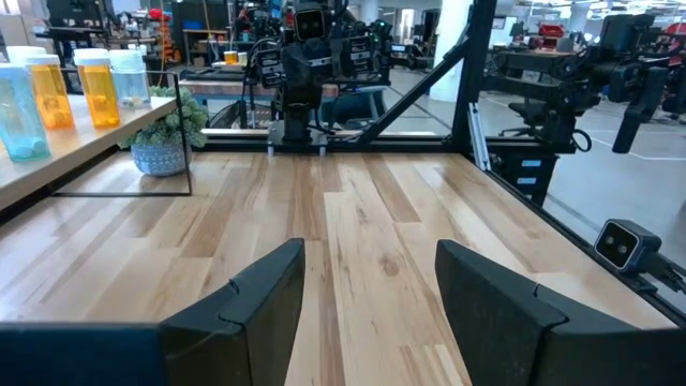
What tool-frame translation puts the tip on the light blue bottle @ x=23, y=132?
(1) left: 23.3 centimetres; up: 1.6 centimetres; forward: 14.0 centimetres
(2) right: 23.3 centimetres; up: 1.6 centimetres; forward: 14.0 centimetres
Answer: 1
